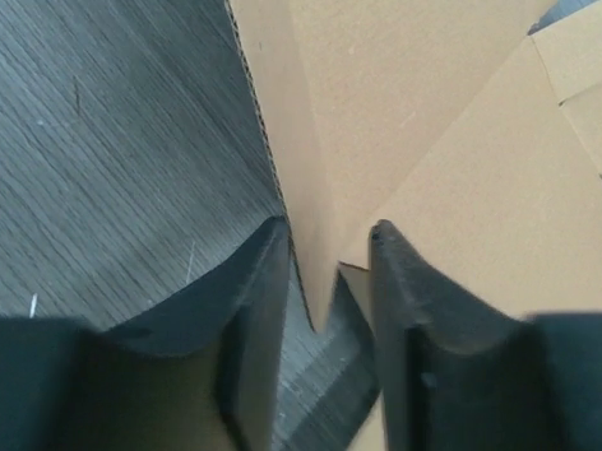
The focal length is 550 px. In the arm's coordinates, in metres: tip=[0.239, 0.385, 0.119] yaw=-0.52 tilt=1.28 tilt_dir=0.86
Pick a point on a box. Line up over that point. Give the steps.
Box: at (536, 145)
Where the gripper would land: (201, 278)
Gap right in the image: about 0.200 m
Gap up in the image: about 0.093 m
Image right, in the arm's axes = (cos(yaw), sin(yaw)) = (cos(-0.52), sin(-0.52)) = (0.868, -0.497)
Image up, in the arm's axes = (-sin(yaw), cos(yaw)) = (0.497, 0.868)
Move = gap right * image right + gap up * image up = 0.200 * (0.868, -0.497) + 0.093 * (0.497, 0.868) = (0.220, -0.019) m
New position = tip + move = (0.239, 0.385) + (0.220, -0.019) = (0.459, 0.366) m
Length of the move = sqrt(0.220^2 + (-0.019)^2) = 0.221 m
Lined up before the move (within 0.02 m)? 0.221 >= 0.02, so no
